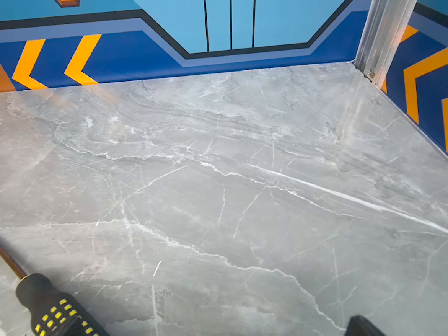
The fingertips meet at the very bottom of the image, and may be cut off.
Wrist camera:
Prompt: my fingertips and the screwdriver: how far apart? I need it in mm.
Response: 116

